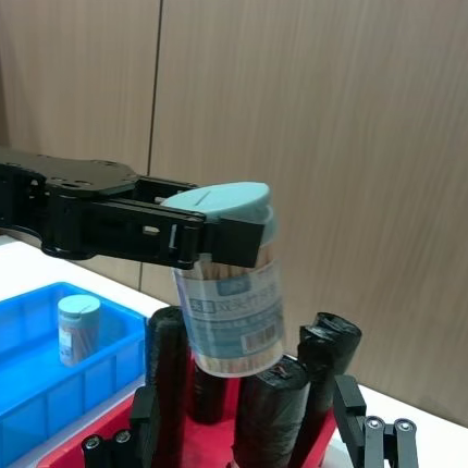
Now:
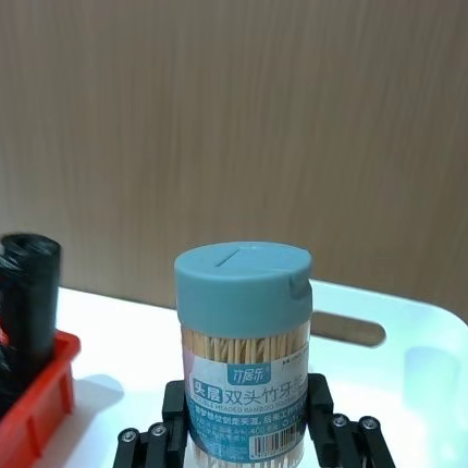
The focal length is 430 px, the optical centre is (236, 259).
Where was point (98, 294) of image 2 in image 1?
hidden
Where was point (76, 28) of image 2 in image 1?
[364, 159]
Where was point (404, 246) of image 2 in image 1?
out of view
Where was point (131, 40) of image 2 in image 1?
[409, 173]
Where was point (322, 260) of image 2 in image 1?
out of view
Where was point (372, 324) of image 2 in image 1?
out of view
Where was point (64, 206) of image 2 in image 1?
[310, 289]
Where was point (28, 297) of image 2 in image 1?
[332, 365]
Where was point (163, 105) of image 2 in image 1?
[425, 224]
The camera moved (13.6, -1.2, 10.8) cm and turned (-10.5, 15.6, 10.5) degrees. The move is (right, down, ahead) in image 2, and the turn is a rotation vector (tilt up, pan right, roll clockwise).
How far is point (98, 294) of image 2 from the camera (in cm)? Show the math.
Match in image 1: hidden, so can't triangulate
Depth by eye ≈ 55.3 cm
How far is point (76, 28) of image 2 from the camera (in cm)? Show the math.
Match in image 1: (364, 159)
Lens distortion: small
Corrected for the turn = (364, 159) rotated by (10.5, -15.6, -10.5) degrees = (220, 65)
Parallax in x = 220 − 76 = 144 px
Pixels from centre = 220 − 236 = -16 px
Depth = (focal length × move right − pixels from centre × move ahead) / parallax = (430 × 13.6 − (-16) × 10.8) / 144 = (5848 − (-172.8)) / 144 = 6020.8 / 144 = 41.8 cm
